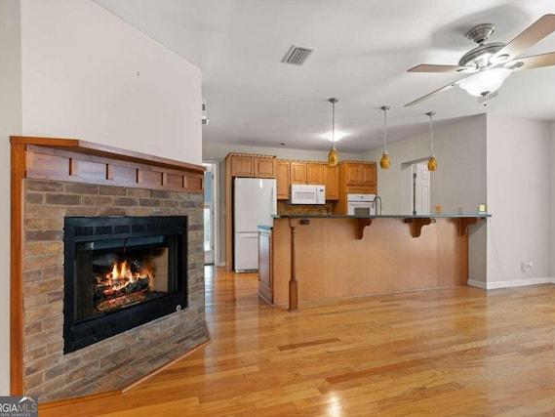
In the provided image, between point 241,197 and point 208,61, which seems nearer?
point 208,61

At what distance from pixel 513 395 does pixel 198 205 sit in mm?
2605

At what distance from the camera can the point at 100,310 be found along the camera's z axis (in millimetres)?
2108

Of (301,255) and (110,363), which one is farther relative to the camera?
(301,255)

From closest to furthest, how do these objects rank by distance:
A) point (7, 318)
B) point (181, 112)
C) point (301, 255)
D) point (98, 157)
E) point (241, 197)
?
point (7, 318) → point (98, 157) → point (181, 112) → point (301, 255) → point (241, 197)

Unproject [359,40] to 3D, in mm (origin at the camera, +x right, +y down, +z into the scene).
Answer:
(645, -1316, 2388)

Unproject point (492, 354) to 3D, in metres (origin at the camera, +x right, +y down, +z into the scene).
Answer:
(1.61, 1.10, 2.24)

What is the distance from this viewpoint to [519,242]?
4.38 metres

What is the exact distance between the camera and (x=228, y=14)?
210 cm

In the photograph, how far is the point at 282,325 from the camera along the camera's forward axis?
2.92 metres

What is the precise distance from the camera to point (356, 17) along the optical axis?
2092 mm

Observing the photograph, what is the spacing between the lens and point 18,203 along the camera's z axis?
1662 millimetres

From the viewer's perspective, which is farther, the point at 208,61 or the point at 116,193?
the point at 208,61

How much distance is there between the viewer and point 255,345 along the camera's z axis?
2490mm

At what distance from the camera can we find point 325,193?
6492mm

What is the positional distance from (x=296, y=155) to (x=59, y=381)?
5490 mm

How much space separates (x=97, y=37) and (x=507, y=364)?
3.54 meters

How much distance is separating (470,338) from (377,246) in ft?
5.32

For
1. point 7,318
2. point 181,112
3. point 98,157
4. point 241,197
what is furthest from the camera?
point 241,197

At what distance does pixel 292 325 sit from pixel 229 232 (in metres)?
3.12

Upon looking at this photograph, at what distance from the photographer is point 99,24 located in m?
2.02

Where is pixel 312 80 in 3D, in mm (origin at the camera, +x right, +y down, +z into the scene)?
(365, -1318, 3157)

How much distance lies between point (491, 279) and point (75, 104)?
5.08 metres
